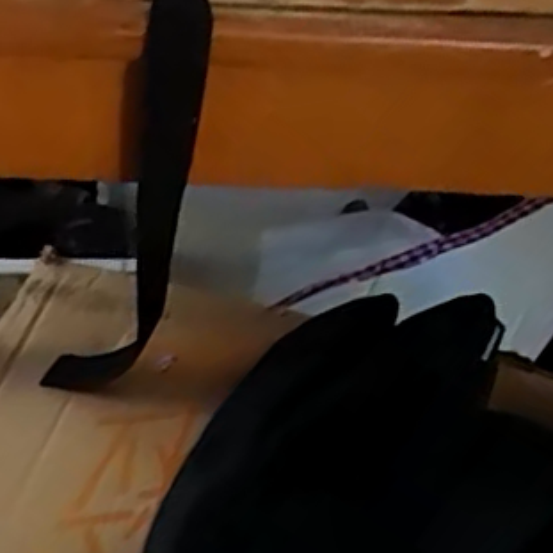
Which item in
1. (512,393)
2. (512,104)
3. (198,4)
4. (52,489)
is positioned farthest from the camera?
(512,393)

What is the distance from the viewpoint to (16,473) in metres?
0.61

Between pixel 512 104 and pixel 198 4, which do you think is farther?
pixel 512 104

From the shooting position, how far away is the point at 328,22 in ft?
1.61

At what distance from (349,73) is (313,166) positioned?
0.08 m

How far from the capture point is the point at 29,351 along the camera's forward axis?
68.1cm

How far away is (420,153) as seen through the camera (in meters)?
0.55

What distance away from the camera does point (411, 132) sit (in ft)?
1.77

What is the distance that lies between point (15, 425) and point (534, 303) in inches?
23.28

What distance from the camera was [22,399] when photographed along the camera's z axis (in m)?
0.65

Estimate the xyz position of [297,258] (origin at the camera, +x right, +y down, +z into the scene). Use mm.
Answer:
(24, -20, 1154)

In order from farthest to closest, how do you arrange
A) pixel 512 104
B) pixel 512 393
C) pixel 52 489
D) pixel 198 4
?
pixel 512 393 → pixel 52 489 → pixel 512 104 → pixel 198 4

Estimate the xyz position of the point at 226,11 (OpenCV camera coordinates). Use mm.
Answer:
(-24, -127, 483)

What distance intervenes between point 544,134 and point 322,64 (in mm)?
138

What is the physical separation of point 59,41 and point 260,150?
12.9 cm

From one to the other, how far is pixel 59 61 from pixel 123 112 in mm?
50

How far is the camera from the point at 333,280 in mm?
1054

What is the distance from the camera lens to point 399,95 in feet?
1.67

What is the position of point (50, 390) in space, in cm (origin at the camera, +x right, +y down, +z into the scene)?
(-15.1, 7.6, 65.5)

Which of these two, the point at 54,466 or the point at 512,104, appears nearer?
the point at 512,104

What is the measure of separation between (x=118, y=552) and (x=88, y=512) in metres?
0.03

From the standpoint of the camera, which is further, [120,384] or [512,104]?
[120,384]

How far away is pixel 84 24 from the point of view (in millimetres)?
471
